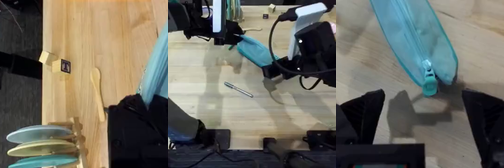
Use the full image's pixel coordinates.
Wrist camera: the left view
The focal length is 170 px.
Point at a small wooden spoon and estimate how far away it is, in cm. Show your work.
Pixel: (97, 93)
Edge pixels: (94, 67), (101, 121)
Span in the image = √((101 − 94)² + (121 − 67)²) = 54 px
Physical span ≈ 11.0 cm
Depth = focal length × physical span / span in the image = 170 × 11.0 / 54 = 34.6 cm
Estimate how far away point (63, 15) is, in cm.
44.9
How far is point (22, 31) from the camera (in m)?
2.318
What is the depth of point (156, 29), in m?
0.296
